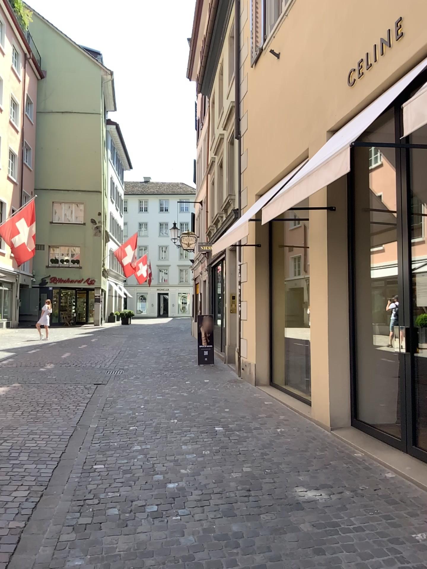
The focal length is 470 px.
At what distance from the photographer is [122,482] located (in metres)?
3.94

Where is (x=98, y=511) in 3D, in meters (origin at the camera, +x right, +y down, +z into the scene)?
(-0.84, 1.65, 3.44)

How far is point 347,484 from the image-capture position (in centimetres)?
381

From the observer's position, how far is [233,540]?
117 inches

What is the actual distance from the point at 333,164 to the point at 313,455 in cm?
268

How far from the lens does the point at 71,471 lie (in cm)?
420

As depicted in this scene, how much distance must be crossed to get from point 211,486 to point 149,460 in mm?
867

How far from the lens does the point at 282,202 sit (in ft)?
14.8

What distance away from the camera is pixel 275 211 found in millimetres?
4637

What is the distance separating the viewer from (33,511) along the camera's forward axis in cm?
345

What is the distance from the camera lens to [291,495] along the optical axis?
3.61 m

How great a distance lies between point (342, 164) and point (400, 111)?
935 mm

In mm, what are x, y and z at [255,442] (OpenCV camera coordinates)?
(428, 1650, 4910)

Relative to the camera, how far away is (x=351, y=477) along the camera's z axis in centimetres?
394

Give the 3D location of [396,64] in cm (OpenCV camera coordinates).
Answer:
(160, -192, 418)
